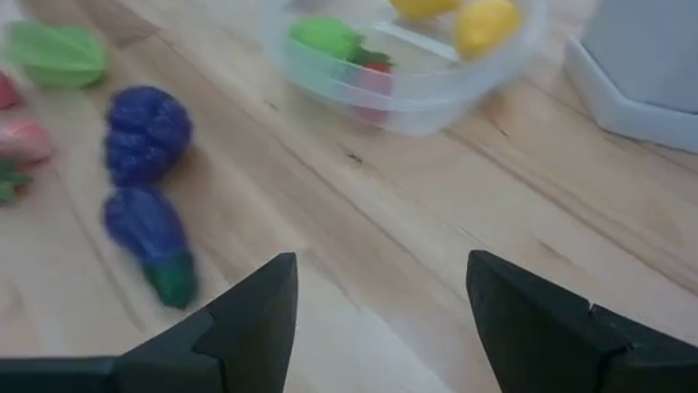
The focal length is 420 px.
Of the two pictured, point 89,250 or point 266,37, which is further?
point 266,37

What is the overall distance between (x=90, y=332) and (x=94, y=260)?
4.2 centimetres

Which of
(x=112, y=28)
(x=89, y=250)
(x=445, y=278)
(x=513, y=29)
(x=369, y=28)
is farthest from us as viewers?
(x=112, y=28)

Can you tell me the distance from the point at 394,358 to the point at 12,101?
0.34 m

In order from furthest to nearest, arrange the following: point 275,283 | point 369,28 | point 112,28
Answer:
point 112,28
point 369,28
point 275,283

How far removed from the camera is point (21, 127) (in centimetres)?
27.0

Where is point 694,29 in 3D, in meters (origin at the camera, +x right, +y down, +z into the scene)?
(0.159, -0.077, 0.195)

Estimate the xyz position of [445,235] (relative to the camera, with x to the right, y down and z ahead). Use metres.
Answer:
(0.051, 0.021, 0.225)

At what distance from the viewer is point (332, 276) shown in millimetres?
216

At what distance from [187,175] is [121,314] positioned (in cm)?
9.0

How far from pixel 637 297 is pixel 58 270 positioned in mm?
297

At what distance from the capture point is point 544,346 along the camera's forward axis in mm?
72

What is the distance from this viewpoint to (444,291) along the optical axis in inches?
8.15

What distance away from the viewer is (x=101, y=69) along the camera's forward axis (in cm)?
31.8

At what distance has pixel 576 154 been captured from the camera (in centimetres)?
25.0

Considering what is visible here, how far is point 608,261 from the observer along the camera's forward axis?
0.686 feet

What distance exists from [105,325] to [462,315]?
0.18m

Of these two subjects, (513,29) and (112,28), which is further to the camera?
(112,28)

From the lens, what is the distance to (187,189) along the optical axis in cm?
25.8

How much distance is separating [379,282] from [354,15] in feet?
0.77

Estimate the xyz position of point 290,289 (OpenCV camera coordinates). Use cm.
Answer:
(-1.3, 2.0, 9.3)

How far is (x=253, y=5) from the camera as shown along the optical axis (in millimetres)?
379
